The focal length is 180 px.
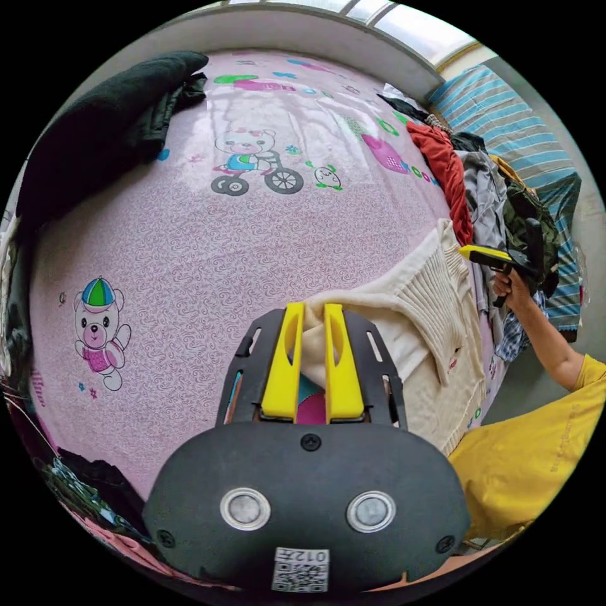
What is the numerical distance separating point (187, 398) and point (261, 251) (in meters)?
0.19

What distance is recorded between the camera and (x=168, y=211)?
165 millimetres

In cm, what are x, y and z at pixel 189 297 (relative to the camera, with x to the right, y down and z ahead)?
(-12.8, -1.3, 17.0)

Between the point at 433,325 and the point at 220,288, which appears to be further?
the point at 433,325

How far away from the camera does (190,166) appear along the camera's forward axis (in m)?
0.17

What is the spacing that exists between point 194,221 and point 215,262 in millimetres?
64

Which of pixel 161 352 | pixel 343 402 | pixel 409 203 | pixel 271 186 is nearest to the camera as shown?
pixel 343 402

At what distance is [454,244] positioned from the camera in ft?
1.03

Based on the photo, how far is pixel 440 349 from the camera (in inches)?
9.59

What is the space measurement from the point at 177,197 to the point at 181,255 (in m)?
0.09

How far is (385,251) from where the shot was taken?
10.35 inches

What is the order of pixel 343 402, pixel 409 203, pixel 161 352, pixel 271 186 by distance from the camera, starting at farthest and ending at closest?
pixel 409 203, pixel 271 186, pixel 161 352, pixel 343 402

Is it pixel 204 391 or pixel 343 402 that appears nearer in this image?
pixel 343 402

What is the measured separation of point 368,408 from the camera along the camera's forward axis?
6.2 cm

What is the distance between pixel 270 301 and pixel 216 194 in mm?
160

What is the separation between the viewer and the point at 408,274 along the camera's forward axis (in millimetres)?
232

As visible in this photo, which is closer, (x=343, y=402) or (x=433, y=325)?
(x=343, y=402)

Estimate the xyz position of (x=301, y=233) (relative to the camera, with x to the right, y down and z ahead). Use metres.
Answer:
(-0.006, -0.098, 0.220)

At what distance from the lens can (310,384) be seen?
0.20 meters

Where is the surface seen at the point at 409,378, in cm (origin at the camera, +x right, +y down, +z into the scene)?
(17.3, 11.6, 25.3)

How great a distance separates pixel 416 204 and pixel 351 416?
44.4 cm

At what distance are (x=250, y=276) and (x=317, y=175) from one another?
0.653 ft

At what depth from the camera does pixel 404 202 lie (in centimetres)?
30.0
